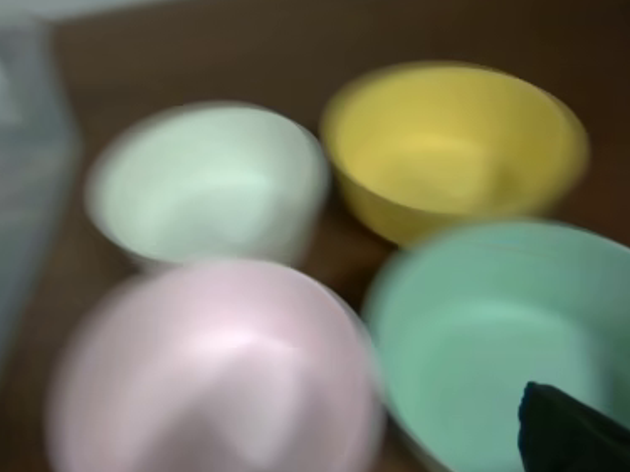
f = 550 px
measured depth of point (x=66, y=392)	20cm
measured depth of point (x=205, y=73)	44cm
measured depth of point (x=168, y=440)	24cm
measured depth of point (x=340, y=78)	42cm
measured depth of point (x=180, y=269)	24cm
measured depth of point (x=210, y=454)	23cm
